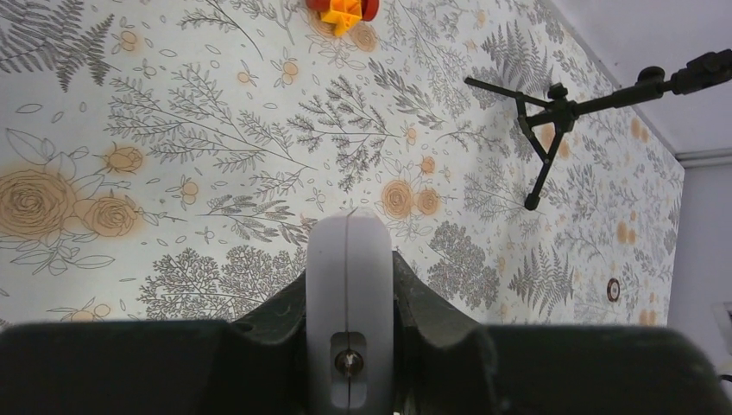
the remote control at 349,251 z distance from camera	68 millimeters.
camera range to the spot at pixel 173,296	263 millimeters.
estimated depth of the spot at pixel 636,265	670 millimeters.
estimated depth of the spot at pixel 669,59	597 millimeters.
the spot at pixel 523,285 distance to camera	484 millimeters.
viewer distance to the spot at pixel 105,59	244 millimeters.
